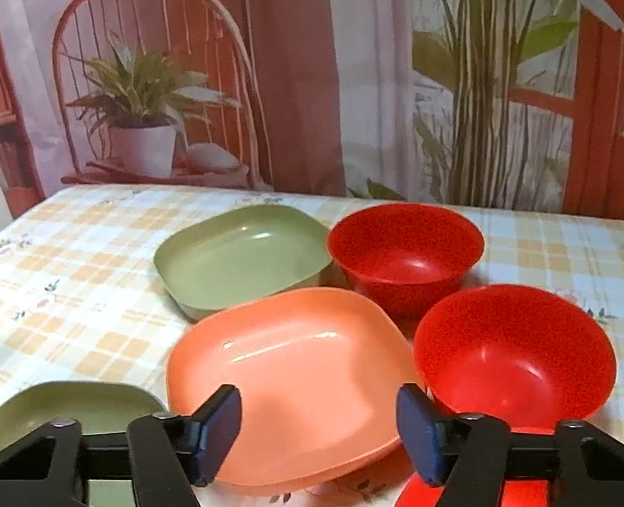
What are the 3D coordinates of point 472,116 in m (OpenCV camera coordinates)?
(0.180, -0.157, 0.497)

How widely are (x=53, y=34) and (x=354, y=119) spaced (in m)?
0.54

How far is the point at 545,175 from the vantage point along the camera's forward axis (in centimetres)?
48.8

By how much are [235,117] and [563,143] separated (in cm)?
41.9

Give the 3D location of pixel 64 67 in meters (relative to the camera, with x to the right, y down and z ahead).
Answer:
(-0.418, -0.321, 0.675)

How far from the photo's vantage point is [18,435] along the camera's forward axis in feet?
0.82

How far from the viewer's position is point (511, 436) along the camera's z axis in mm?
82

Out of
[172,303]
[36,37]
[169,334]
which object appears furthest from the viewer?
[36,37]

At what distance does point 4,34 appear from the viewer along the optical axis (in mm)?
674

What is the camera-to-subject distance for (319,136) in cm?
59.3

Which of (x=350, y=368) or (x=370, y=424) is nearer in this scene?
(x=370, y=424)

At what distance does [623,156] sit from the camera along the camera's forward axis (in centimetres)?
43.6

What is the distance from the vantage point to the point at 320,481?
0.697ft

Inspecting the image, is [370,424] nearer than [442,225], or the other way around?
[370,424]

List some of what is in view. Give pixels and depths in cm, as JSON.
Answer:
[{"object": "orange plate", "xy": [291, 379], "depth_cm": 29.4}]

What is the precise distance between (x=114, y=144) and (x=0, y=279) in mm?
342

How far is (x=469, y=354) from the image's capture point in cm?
27.4

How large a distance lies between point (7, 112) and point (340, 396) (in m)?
0.90
